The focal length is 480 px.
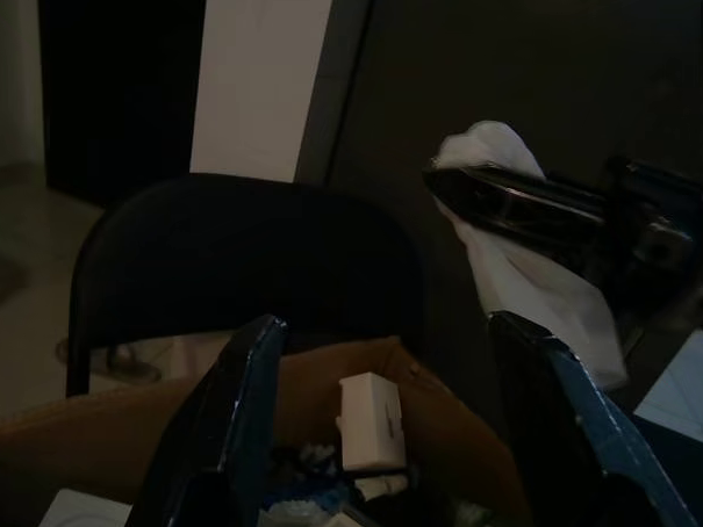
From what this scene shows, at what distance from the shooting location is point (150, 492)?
0.07 meters

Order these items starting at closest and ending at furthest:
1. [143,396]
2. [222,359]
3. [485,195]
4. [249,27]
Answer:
[222,359] < [485,195] < [143,396] < [249,27]

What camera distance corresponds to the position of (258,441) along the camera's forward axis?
8.3 cm

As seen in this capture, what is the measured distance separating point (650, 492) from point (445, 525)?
48.8 cm

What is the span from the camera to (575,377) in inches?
3.06

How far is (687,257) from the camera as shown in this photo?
0.16 metres

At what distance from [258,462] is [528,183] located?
6.23 inches

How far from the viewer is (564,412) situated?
7.3 cm

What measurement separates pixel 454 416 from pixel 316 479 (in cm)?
16.8

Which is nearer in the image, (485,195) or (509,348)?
(509,348)

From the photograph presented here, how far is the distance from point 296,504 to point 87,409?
8.24 inches

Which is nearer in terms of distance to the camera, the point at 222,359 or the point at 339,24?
the point at 222,359

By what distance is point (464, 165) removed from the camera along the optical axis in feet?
0.68

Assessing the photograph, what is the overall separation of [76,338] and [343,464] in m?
0.30

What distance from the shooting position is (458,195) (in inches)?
8.26

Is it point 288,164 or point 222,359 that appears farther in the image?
point 288,164

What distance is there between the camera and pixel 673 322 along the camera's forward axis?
0.599ft

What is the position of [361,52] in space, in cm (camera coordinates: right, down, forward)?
(1.4, -28.9, 65.1)

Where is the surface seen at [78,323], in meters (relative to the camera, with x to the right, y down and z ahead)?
(-0.271, 0.059, 0.470)

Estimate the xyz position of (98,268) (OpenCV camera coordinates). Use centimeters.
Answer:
(-25.5, 0.5, 47.6)

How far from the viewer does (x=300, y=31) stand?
54.0cm

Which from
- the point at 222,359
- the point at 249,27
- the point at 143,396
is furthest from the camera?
the point at 249,27
